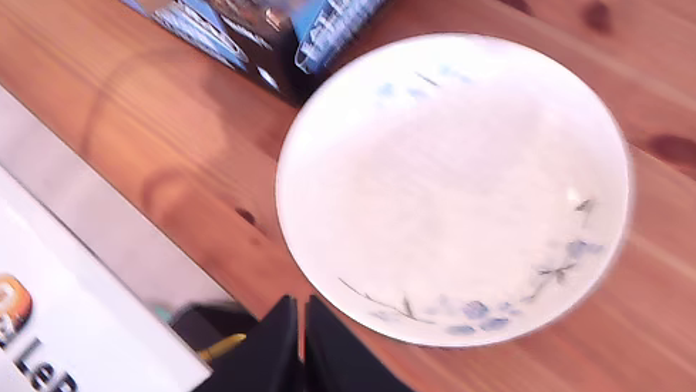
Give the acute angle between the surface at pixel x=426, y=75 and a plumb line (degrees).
41
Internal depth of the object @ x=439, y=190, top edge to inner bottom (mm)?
29
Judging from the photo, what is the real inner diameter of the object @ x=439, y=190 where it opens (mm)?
179
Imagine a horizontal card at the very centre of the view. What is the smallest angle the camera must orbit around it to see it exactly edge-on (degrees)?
66
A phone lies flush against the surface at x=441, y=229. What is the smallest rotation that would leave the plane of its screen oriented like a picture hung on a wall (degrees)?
89
